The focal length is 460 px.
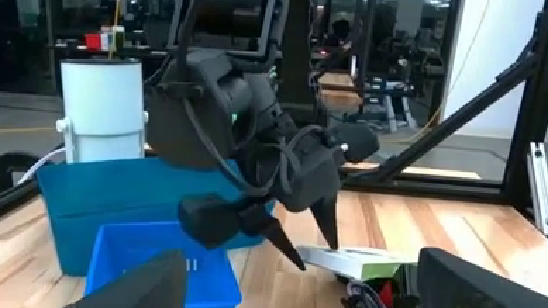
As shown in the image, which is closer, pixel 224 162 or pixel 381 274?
pixel 224 162

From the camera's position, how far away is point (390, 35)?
4.184 metres

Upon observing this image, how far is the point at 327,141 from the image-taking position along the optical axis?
365 millimetres

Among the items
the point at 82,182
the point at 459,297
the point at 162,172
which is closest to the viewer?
the point at 459,297

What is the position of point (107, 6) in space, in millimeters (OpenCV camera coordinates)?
(-1545, -1366, 4307)

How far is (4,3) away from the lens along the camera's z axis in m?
4.420

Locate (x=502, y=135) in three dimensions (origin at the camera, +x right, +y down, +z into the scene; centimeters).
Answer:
(217.5, -16.9, 440.5)

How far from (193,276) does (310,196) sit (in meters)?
0.175

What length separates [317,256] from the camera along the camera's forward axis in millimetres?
431

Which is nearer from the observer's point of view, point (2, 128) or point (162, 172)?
point (162, 172)

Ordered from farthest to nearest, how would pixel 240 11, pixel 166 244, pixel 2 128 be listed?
pixel 2 128
pixel 166 244
pixel 240 11

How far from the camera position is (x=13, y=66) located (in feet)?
15.071

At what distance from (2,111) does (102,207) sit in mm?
4581

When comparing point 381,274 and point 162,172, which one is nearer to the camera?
point 381,274

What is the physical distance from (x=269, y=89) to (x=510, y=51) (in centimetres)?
417.7

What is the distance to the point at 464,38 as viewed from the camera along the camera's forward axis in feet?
13.292

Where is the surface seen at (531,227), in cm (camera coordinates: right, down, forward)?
(38.3, 10.9, 67.5)

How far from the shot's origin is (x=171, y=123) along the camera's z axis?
0.313 meters

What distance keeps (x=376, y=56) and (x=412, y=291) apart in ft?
13.169

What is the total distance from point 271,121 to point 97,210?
1.130ft

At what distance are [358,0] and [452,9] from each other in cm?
92.4

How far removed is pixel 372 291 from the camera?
0.395 m

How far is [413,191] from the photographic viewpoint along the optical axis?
2.512ft
